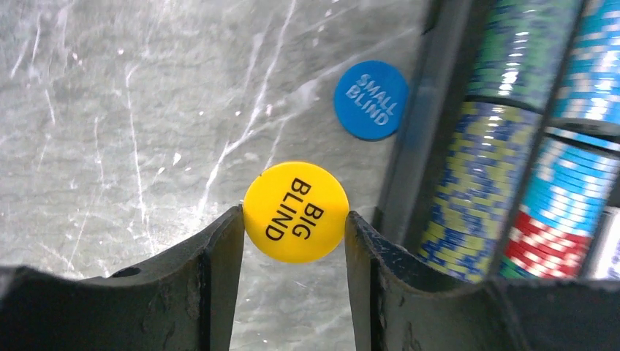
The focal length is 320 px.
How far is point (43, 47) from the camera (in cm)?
18.7
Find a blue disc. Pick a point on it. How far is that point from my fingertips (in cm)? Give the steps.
Where the fingertips would meet: at (296, 214), depth ≈ 14.9 cm
Blue disc: at (371, 93), depth ≈ 20.5 cm
Forward = object depth - fingertip depth = 20.5 - 14.9 = 5.6 cm
Right of the fingertips ≈ 4.6 cm
Down from the fingertips ≈ -7.2 cm
Total distance = √(forward² + right² + down²) = √(5.6² + 4.6² + (-7.2)²) = 10.2 cm
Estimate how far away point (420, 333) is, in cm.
5.4
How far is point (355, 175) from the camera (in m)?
0.218
